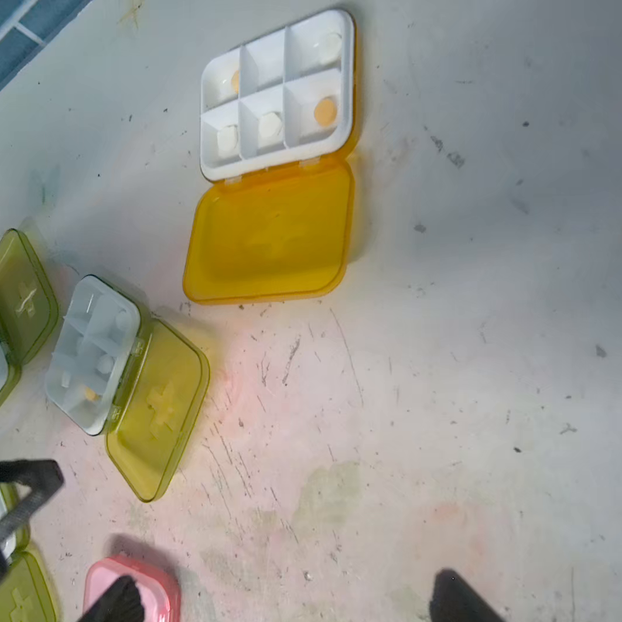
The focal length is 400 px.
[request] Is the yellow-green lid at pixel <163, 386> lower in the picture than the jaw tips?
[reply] No.
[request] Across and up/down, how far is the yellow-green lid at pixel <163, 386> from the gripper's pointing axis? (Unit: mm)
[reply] It's 76 mm to the left and 44 mm down in the gripper's frame.
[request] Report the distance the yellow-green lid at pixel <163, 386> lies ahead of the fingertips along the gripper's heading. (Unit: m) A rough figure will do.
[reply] Looks like 0.17 m.
